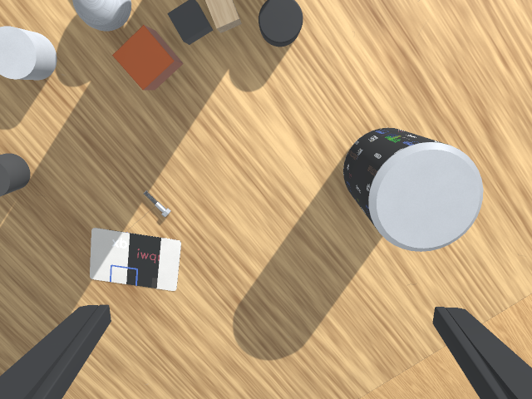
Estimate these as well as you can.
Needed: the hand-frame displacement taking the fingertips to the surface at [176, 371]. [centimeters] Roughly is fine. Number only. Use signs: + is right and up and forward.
[-10, -24, 26]
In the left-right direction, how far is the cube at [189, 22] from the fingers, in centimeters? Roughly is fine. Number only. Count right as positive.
-6
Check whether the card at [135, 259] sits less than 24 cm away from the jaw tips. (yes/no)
no
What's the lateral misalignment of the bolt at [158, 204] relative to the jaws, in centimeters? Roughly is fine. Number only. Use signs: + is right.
-10
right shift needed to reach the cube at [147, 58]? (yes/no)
no
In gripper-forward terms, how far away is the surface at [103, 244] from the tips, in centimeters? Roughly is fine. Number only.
27
